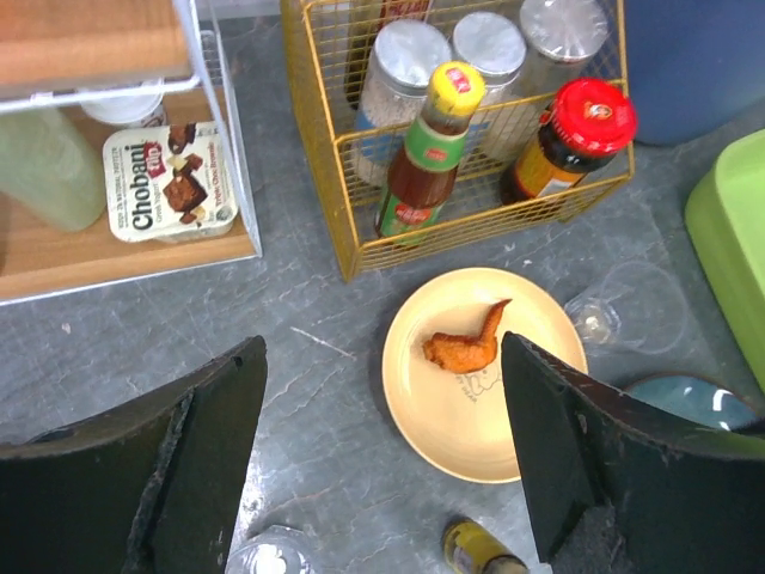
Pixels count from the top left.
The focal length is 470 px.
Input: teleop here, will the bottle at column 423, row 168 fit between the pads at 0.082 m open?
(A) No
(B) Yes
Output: (B)
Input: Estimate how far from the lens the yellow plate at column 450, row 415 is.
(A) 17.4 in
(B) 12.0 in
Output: (A)
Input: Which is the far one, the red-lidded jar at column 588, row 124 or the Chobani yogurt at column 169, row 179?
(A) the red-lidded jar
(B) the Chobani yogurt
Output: (B)
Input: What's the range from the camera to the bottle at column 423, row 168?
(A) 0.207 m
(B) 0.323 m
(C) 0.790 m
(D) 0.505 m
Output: (B)
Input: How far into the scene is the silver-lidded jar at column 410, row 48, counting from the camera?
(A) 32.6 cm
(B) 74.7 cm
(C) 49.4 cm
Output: (A)
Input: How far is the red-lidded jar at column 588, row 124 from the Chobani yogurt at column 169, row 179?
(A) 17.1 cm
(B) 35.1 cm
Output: (B)
